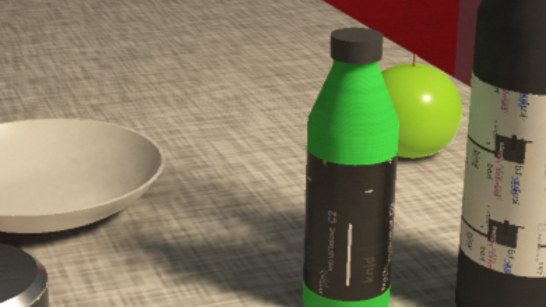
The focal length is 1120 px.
Relative to the point at (360, 218), the bowl located at (39, 173) is further back by 21.4 cm.
Along the camera's viewing axis, the point at (321, 92) is 64.6 cm out.
In the real scene, the bottle located at (538, 102) and the point at (321, 92) are separated by 12.1 cm, point to point.
From the viewpoint of this photo, the bottle located at (538, 102) is 61.1 cm away.
The point at (313, 83) is at a depth of 109.4 cm.
The point at (528, 140) appears at a camera distance of 62.1 cm.
In the comparison between the point at (342, 46) and the point at (24, 235), the closer to the camera is the point at (342, 46).
